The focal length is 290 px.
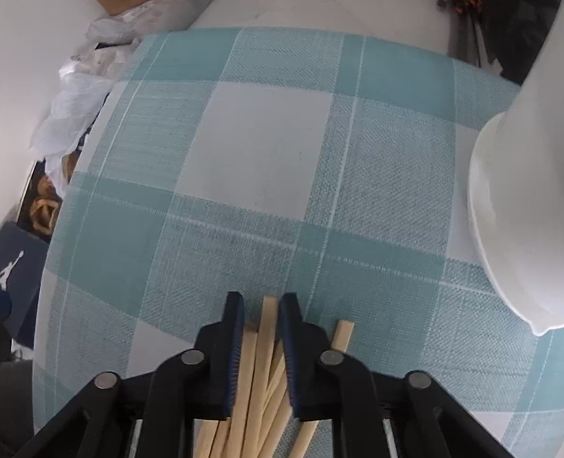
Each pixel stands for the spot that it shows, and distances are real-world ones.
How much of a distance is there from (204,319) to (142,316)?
0.106ft

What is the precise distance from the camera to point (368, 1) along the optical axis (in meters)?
0.62

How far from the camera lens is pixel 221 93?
135 millimetres

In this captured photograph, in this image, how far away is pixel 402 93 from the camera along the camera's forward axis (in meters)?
0.12

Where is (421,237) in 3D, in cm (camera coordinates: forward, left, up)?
(10.9, -5.8, -0.3)

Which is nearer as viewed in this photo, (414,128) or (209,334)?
(209,334)

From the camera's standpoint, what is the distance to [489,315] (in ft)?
0.32

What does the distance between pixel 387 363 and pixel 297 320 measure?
44 millimetres

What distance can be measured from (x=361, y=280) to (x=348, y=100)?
8.3cm

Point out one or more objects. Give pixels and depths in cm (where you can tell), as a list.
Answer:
- checked tablecloth (265,146): 12.6 cm
- chopsticks (255,374): 10.5 cm
- utensil holder (553,202)

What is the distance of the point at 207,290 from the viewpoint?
117mm

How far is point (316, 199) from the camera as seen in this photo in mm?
118

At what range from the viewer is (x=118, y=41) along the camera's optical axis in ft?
2.11

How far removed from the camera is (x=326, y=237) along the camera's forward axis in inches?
4.52

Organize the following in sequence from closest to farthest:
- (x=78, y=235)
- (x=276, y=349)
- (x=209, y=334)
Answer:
(x=209, y=334) → (x=276, y=349) → (x=78, y=235)

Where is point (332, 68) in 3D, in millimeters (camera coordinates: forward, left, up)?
(129, -27, 82)

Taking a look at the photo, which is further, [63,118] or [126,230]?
[63,118]

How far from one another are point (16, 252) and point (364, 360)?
78.1cm
